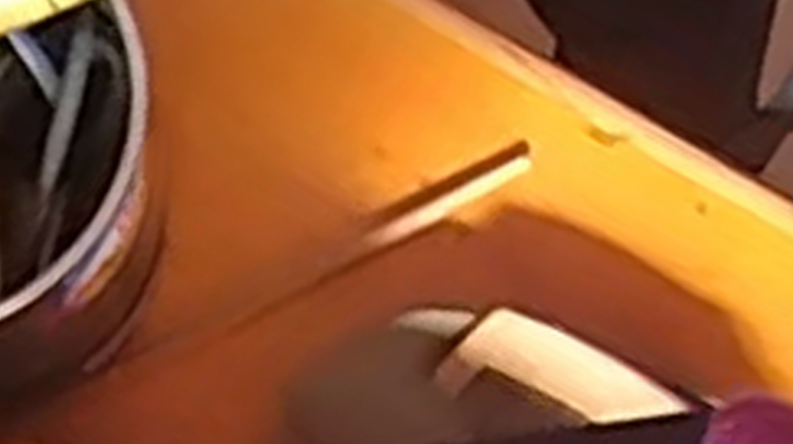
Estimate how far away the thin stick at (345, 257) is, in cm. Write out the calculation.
Edges: (114, 365), (532, 147)
Physical size ≈ 13.9 cm
Size in the image = sqrt((532 - 114)^2 + (365 - 147)^2) = 471 px
Focal length ≈ 1830 px
Distance = focal length * physical size / size in the image = 1830 * 13.9 / 471 = 54.0 cm
